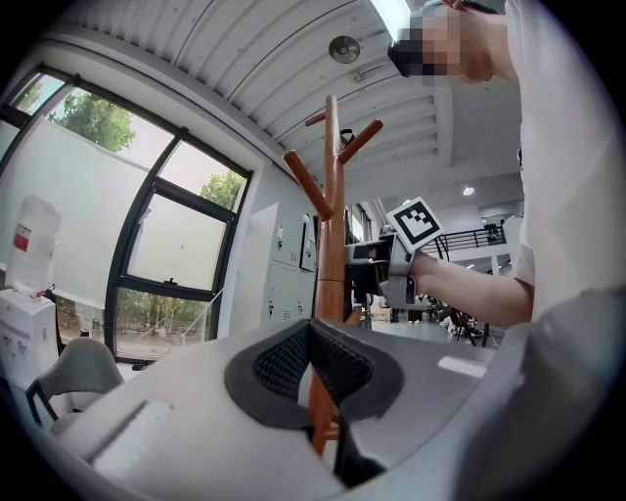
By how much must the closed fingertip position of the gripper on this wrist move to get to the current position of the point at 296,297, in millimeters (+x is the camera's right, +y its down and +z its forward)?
(-127, 339, 1033)

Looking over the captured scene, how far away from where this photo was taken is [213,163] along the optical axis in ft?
4.398

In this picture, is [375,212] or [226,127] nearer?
[226,127]

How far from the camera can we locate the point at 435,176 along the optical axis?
1465 millimetres

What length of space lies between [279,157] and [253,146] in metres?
0.328

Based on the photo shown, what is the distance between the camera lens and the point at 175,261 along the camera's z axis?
39.38 inches

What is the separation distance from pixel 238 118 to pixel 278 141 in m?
0.561

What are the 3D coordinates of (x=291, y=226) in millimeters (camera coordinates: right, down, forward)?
(-160, -182, 1179)

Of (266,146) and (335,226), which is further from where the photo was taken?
(266,146)

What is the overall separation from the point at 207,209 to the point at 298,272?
3.474 feet

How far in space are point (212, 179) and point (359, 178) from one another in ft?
6.691

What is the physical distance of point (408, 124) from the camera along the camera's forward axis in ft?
3.861

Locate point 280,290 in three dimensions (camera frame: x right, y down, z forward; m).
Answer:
(-0.224, 0.293, 1.014)

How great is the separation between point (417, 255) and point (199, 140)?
2.062 meters

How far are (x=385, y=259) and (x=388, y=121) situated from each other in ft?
6.161

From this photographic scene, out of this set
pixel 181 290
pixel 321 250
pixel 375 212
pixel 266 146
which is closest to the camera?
pixel 321 250

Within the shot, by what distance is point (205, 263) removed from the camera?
48.53 inches

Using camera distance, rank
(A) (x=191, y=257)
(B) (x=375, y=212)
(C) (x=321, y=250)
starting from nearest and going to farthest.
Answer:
(C) (x=321, y=250) < (A) (x=191, y=257) < (B) (x=375, y=212)

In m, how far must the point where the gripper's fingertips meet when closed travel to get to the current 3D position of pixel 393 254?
0.133

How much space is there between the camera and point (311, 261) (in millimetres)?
1315

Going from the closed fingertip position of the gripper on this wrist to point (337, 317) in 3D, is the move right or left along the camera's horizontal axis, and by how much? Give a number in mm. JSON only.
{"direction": "right", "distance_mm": 21}

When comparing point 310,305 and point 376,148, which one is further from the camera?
point 376,148

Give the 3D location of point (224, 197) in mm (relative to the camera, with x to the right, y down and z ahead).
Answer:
(-973, -579, 1459)

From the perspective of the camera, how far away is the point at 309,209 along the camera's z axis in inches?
88.80

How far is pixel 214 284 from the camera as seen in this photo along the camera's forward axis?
126.4 centimetres

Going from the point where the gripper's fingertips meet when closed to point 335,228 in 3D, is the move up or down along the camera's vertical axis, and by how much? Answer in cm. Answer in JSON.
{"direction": "up", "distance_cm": 7.9}

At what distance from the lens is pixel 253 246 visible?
3.660 feet
